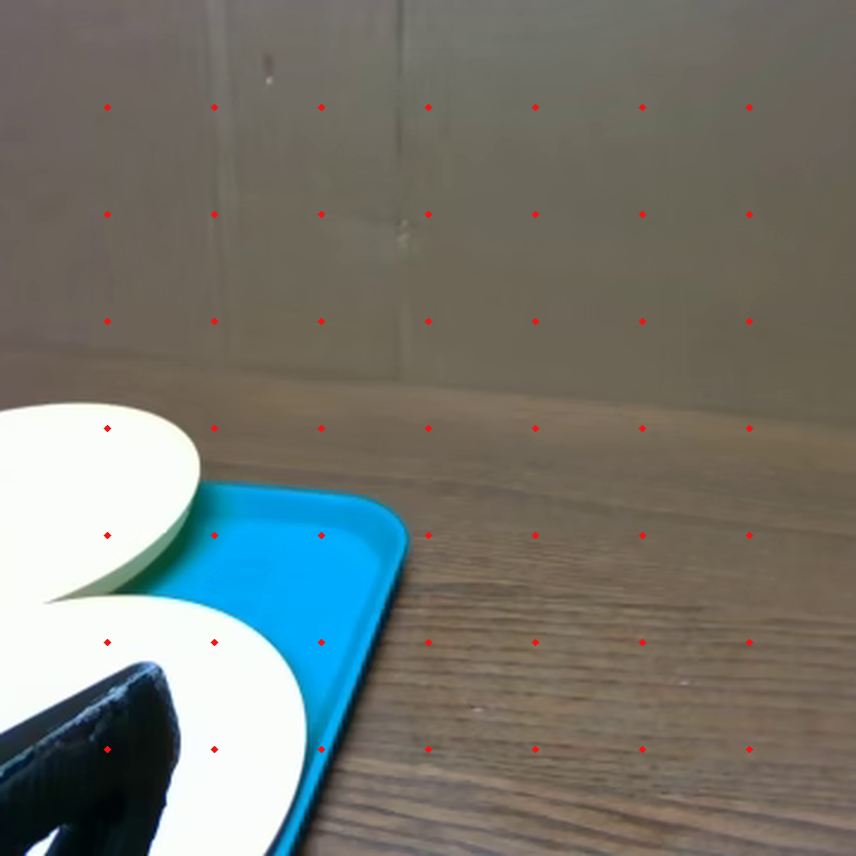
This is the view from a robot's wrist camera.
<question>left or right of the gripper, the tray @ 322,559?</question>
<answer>Left</answer>
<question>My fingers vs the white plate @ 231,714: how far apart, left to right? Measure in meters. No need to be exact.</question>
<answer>Left by 0.12 meters</answer>
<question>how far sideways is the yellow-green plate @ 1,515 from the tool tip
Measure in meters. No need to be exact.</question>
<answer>Left by 0.30 meters</answer>
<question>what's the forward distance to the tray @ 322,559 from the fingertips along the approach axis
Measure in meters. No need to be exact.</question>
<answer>0.27 meters</answer>
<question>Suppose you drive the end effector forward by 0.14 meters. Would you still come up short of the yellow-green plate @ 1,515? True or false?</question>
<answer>True</answer>
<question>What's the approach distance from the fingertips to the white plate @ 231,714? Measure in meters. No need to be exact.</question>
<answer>0.15 meters</answer>
